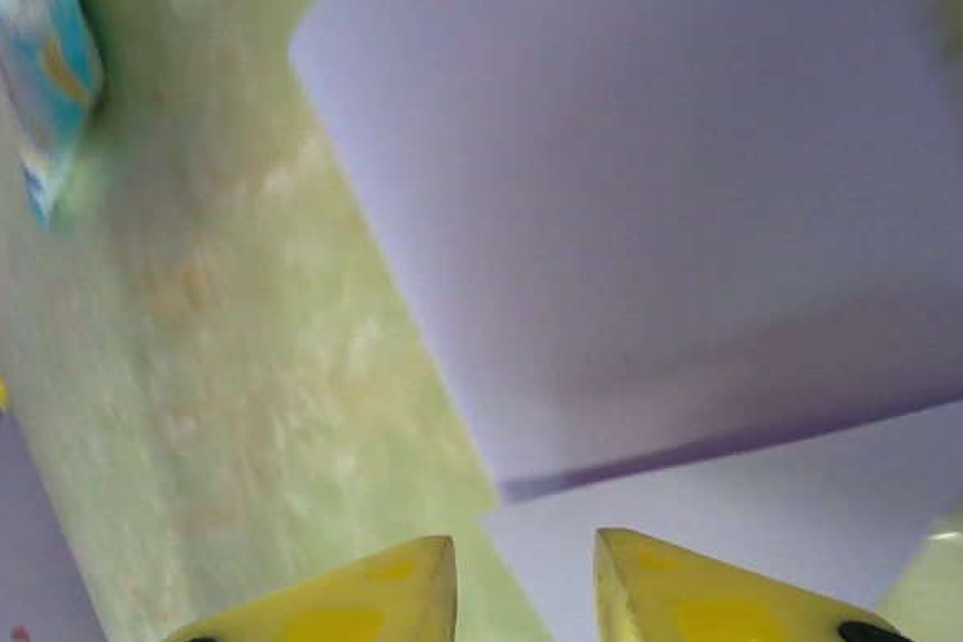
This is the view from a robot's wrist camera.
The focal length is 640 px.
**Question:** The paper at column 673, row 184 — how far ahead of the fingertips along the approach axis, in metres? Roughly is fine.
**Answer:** 0.04 m

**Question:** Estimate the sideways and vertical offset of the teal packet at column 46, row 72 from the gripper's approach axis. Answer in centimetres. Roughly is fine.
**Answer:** left by 17 cm, then up by 6 cm

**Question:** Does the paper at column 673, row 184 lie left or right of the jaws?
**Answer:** right

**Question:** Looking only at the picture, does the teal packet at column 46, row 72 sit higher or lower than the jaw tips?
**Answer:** higher

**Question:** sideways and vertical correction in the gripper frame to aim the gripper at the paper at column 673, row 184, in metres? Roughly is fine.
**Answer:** right by 0.03 m, then up by 0.05 m

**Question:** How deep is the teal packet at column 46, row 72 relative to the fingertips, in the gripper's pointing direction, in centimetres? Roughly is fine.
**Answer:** 17 cm

